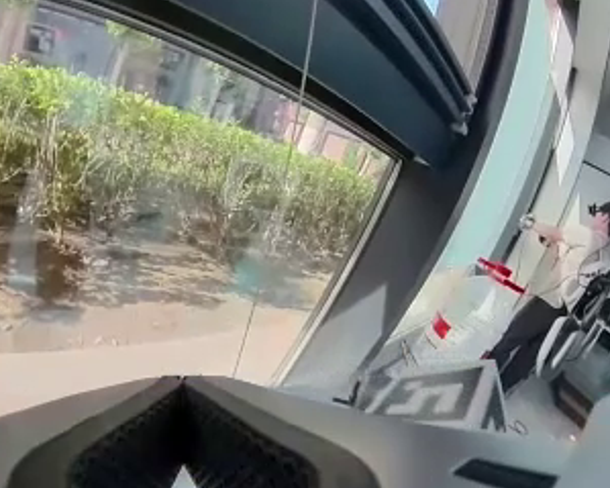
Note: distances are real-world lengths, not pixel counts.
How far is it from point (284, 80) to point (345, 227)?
14.93 inches

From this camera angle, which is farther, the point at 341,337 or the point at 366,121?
the point at 341,337

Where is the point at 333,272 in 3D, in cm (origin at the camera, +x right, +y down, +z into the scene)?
(6.0, 6.0, 68.2)

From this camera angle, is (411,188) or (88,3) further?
(411,188)

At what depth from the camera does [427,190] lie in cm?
55.2

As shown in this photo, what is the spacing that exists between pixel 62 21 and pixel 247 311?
0.54 metres

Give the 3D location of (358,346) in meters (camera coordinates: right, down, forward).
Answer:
(0.112, 0.202, 0.644)

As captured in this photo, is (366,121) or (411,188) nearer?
(366,121)

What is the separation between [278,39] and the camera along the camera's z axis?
19.4 centimetres

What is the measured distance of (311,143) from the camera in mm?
443

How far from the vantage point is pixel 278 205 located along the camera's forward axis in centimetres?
47.7

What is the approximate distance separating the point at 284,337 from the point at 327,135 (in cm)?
47.9

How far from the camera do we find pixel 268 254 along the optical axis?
0.53 m

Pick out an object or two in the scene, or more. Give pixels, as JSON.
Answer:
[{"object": "person", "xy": [560, 299]}]

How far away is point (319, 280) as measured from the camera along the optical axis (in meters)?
0.67

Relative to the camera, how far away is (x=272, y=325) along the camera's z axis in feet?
2.23

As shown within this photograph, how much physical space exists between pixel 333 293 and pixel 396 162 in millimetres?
278

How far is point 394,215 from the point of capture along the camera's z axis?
589mm
